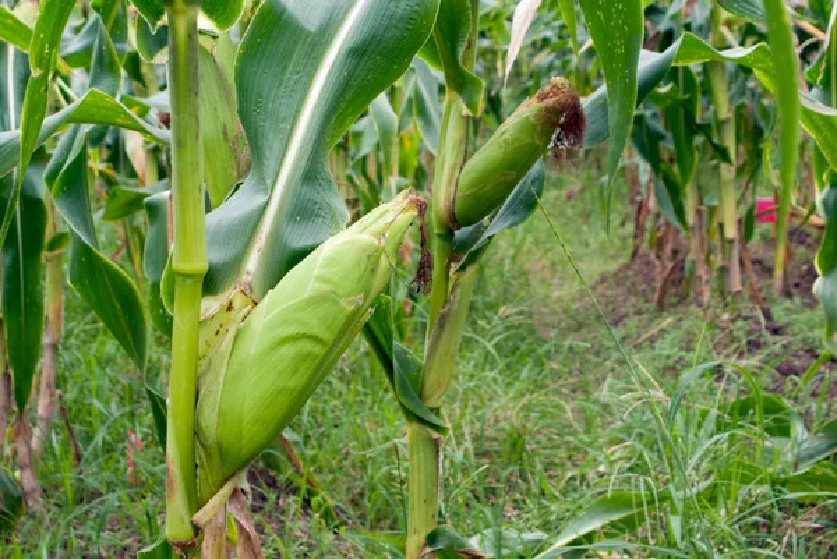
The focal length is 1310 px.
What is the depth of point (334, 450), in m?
1.658
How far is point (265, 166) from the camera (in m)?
0.998
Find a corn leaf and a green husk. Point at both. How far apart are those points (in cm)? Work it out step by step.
Corn leaf: pixel (81, 225), depth ≈ 114.0 cm
Green husk: pixel (289, 342), depth ≈ 90.9 cm
Difference in the image plane ≈ 22.3 cm
Depth difference = 114.0 - 90.9 = 23.1 cm
Straight-line distance = sqrt(difference in the image plane^2 + depth difference^2) = sqrt(22.3^2 + 23.1^2) = 32.1 cm
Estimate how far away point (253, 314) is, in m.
0.927
